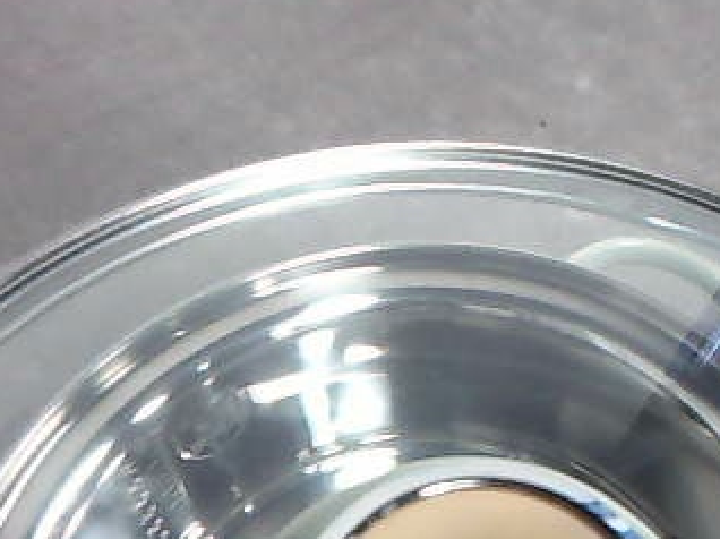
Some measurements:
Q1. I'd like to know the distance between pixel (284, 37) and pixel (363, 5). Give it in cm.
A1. 5.2

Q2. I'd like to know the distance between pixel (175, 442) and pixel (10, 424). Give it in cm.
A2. 2.6

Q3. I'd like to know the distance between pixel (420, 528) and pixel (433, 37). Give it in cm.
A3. 52.4

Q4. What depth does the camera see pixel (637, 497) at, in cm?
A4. 18.2

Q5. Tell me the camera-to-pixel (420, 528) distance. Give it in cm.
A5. 10.5

